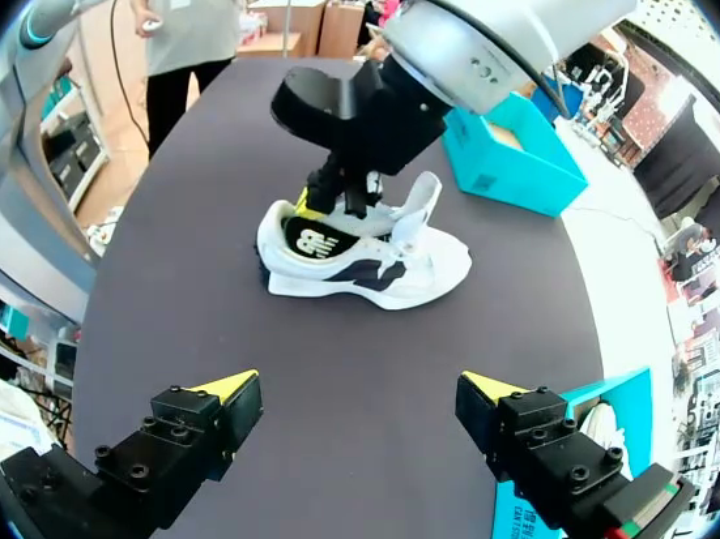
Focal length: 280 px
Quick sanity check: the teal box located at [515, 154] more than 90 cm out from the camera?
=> Nope
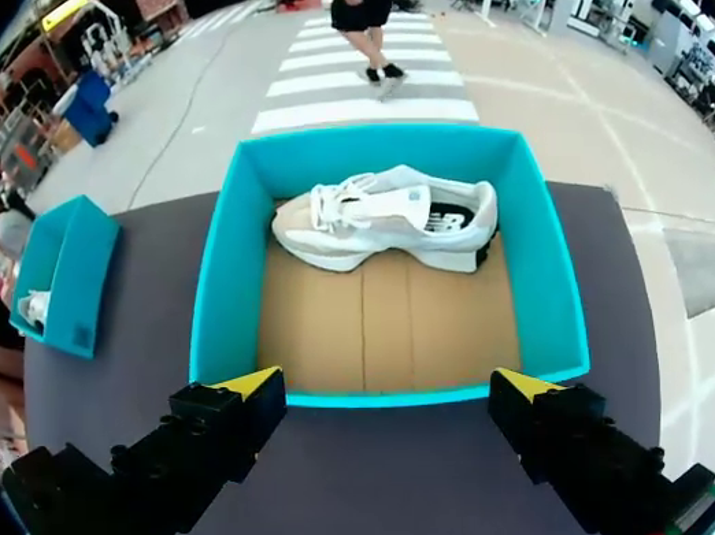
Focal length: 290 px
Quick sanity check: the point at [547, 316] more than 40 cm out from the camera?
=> Nope
